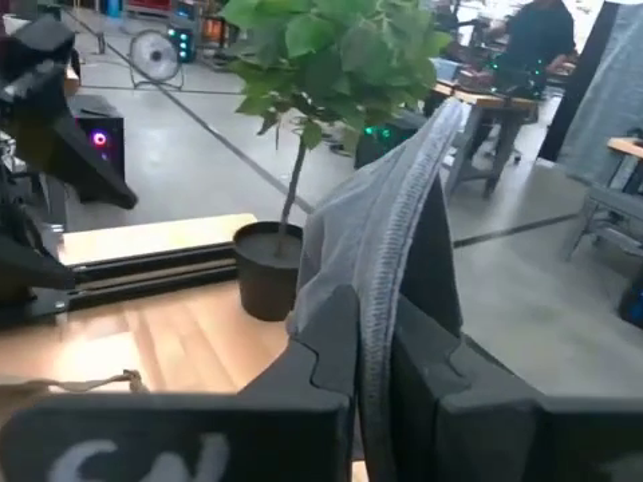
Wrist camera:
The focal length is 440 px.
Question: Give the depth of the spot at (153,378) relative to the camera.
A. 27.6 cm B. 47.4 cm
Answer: B. 47.4 cm

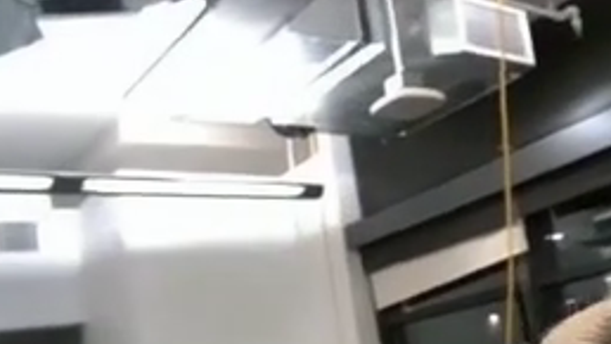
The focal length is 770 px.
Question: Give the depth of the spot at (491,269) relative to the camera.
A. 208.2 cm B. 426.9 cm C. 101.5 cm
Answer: B. 426.9 cm

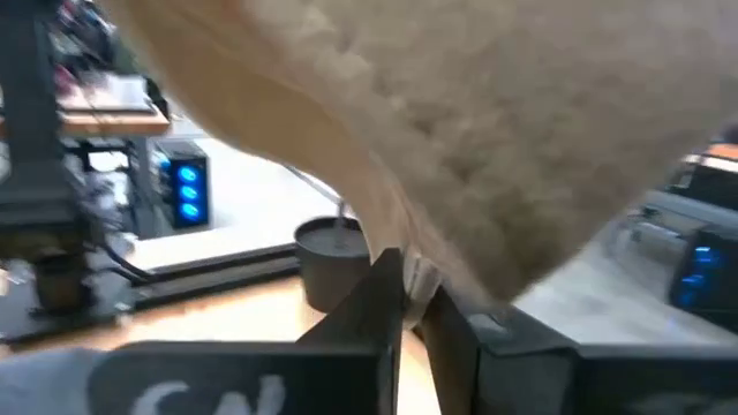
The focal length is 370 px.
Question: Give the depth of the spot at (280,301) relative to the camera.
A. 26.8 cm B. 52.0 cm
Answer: B. 52.0 cm

